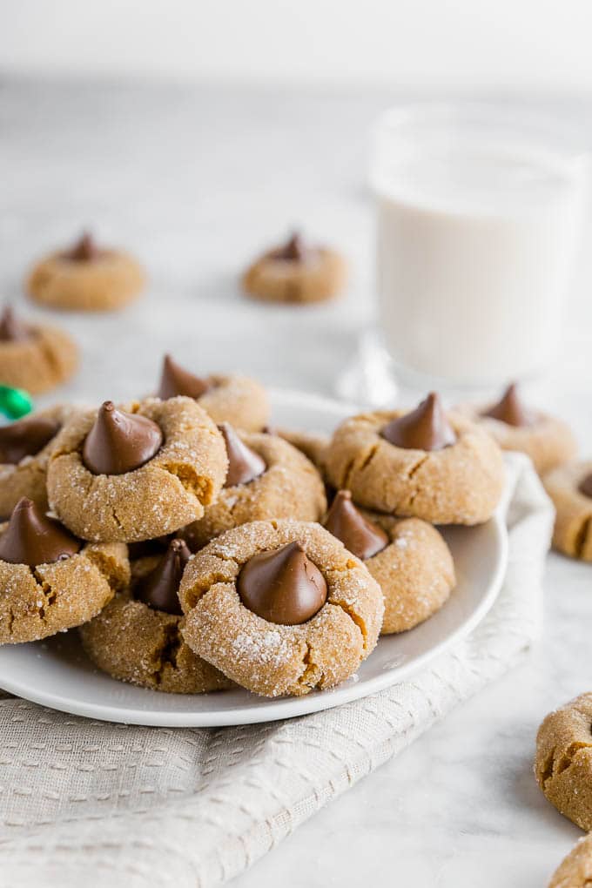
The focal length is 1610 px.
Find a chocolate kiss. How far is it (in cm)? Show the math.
Position in the image: (282, 585)
Edges: (238, 576), (326, 595)
Apparent size = √((326 - 238)² + (595 - 576)²) = 90 px
True size ≈ 2.2 cm
Depth = focal length × true size / apparent size = 1610 × 2.2 / 90 = 39.4 cm
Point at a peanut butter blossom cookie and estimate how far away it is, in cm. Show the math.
Position in the image: (280, 607)
Edges: (181, 585), (378, 629)
Apparent size = √((378 - 181)² + (629 - 585)²) = 202 px
True size ≈ 5.0 cm
Depth = focal length × true size / apparent size = 1610 × 5.0 / 202 = 39.9 cm
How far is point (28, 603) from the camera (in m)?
0.404
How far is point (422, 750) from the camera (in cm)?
42.0
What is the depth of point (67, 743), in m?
0.409
